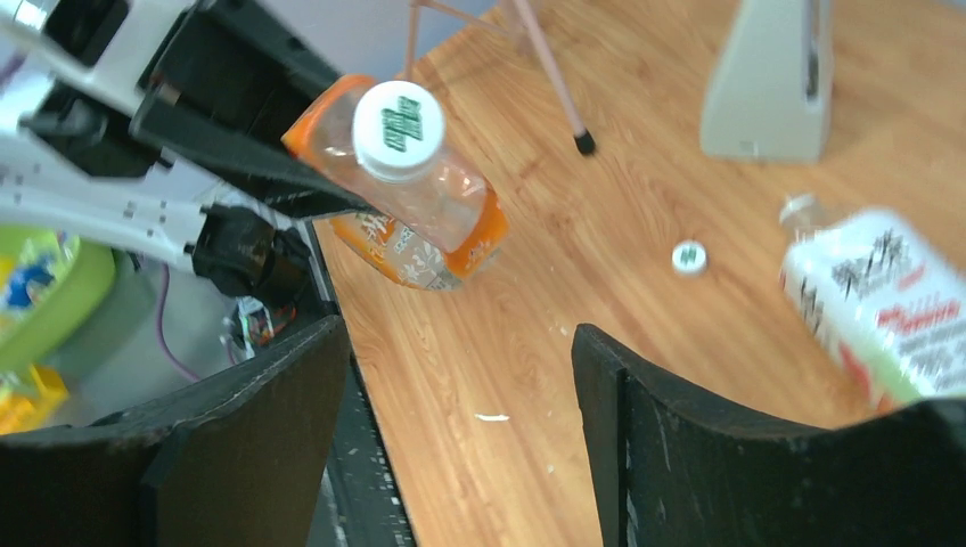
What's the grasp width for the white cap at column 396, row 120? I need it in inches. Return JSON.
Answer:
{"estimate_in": 1.2}
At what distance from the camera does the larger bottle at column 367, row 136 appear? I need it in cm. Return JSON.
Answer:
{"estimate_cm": 15.7}
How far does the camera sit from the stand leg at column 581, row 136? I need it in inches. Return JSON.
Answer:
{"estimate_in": 21.3}
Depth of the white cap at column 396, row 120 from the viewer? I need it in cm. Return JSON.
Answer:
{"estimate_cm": 15.9}
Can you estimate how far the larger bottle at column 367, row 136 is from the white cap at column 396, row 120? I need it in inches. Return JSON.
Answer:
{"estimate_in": 0.4}
